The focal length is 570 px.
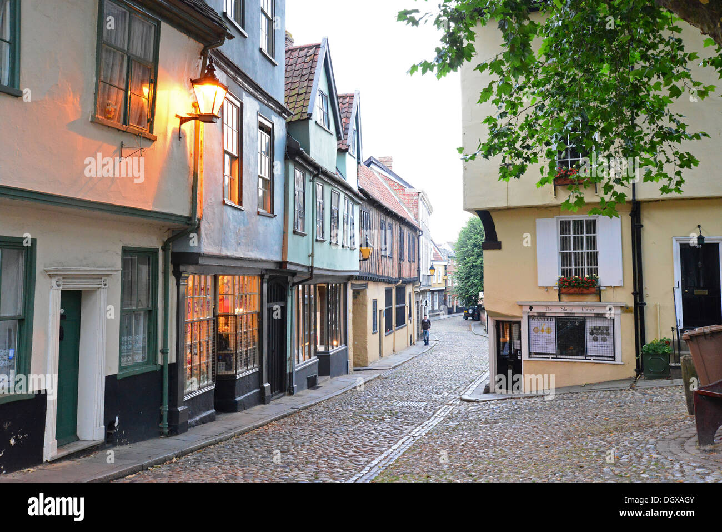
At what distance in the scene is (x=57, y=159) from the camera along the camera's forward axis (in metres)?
6.94

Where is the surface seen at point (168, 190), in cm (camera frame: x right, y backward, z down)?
(-309, -908, -120)

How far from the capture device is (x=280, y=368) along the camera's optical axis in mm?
15242

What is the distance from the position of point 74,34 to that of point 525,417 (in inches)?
409

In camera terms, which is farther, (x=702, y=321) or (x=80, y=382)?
(x=702, y=321)

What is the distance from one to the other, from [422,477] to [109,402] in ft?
15.5

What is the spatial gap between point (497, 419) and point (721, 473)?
638 centimetres

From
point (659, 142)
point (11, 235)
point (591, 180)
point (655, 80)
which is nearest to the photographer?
point (11, 235)

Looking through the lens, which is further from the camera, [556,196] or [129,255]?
[556,196]

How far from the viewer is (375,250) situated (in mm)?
27297

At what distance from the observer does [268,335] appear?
14.3 metres

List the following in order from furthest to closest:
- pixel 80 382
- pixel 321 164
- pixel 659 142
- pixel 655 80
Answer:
pixel 321 164 → pixel 655 80 → pixel 659 142 → pixel 80 382

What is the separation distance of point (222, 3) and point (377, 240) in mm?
17600

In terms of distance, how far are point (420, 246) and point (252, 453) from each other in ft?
115

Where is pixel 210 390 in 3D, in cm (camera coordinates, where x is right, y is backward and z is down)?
(-301, -1138, 249)

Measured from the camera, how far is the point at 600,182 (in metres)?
14.8

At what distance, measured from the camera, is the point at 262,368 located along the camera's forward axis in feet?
45.1

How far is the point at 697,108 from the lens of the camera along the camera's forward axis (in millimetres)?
14375

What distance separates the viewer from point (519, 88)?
10.2 metres

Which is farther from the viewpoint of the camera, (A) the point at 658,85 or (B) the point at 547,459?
(A) the point at 658,85

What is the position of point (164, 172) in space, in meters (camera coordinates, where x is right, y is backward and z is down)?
(-3.11, -9.00, -1.49)

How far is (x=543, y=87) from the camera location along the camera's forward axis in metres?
10.5
